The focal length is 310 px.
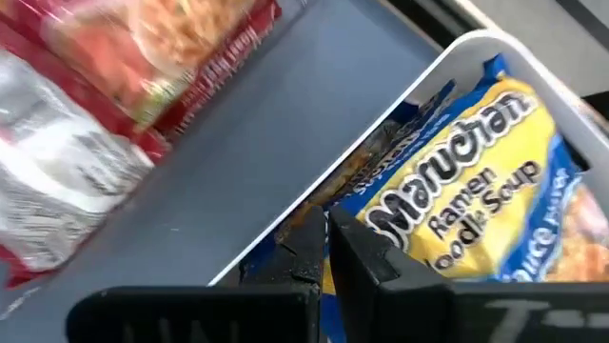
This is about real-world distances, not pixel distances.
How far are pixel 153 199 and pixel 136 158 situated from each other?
0.186ft

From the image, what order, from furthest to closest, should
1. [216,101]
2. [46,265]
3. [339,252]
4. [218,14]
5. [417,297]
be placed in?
[216,101], [46,265], [218,14], [339,252], [417,297]

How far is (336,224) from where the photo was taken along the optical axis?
0.294ft

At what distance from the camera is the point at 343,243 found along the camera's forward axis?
3.24 inches

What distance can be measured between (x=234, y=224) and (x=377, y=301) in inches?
6.02

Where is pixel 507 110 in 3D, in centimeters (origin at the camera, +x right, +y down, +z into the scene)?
(8.2, -2.4, 12.4)

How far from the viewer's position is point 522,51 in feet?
0.454

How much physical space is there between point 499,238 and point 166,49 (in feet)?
0.492

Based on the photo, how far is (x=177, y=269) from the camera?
19.7 cm

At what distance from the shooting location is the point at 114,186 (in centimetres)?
14.6

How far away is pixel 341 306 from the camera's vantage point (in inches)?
3.48

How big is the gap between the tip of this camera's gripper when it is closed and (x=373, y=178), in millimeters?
25

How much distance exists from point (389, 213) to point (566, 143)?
0.385ft

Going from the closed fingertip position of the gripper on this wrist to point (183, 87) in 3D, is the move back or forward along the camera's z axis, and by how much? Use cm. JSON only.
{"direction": "forward", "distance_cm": 2.9}

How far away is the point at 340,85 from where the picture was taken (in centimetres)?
21.2

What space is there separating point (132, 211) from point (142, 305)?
18.4 centimetres

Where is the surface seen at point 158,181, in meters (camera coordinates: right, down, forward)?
(-0.092, 0.007, 0.196)

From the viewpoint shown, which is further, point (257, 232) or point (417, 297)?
point (257, 232)

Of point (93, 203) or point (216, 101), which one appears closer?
point (93, 203)

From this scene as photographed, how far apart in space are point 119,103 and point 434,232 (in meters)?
0.139

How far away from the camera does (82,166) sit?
0.451ft

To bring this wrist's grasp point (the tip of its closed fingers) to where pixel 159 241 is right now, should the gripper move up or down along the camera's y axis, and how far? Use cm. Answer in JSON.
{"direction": "down", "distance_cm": 2.7}

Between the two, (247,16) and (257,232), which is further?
(257,232)

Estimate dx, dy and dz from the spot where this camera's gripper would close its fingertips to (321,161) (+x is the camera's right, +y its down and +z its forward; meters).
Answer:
(0.001, -0.024, 0.098)

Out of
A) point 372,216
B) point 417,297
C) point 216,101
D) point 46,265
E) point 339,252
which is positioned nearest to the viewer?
point 417,297

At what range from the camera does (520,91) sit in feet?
0.416

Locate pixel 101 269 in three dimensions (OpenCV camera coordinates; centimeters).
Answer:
(-12.6, 6.2, 19.2)
